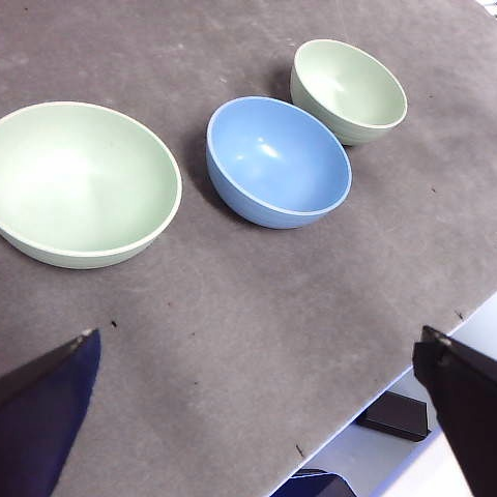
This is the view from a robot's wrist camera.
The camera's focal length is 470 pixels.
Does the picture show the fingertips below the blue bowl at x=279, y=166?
Yes.
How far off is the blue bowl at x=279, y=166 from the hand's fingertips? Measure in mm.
From the fingertips, the distance to the blue bowl at x=279, y=166 comes to 361 mm.
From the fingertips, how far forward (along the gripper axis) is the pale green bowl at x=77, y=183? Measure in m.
Measured along the approach axis, the fingertips are short of the pale green bowl at x=77, y=183 by 0.263 m.
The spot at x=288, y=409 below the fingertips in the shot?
Yes.
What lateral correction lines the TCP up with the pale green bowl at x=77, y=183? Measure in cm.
The left/right gap between the gripper fingers and the pale green bowl at x=77, y=183 measures 14.9 cm to the left.
